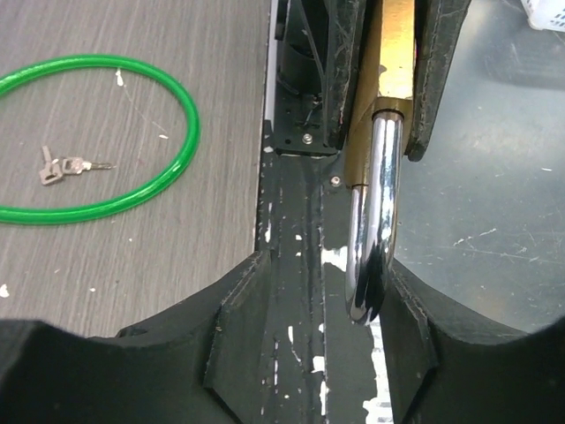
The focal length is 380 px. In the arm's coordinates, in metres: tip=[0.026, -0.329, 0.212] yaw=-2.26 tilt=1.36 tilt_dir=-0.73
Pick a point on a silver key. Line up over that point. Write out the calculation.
Silver key: at (74, 165)
Going straight down, the gripper lands at: (320, 260)
Error right in the image ≈ -0.198 m
Error up in the image ≈ 0.147 m
Image right, in the arm's axes = (cos(yaw), sin(yaw)) = (cos(-2.26), sin(-2.26)) = (-0.636, -0.772)
Image up, in the arm's axes = (-sin(yaw), cos(yaw)) = (0.772, -0.636)
Move = error right × image right + error up × image up = -0.198 × (-0.636, -0.772) + 0.147 × (0.772, -0.636) = (0.239, 0.059) m
New position = tip + move = (0.026, -0.329) + (0.239, 0.059) = (0.265, -0.270) m
Distance to move = √(0.239² + 0.059²) = 0.246 m
Lined up before moving (within 0.02 m)? 0.246 ≥ 0.02, so no
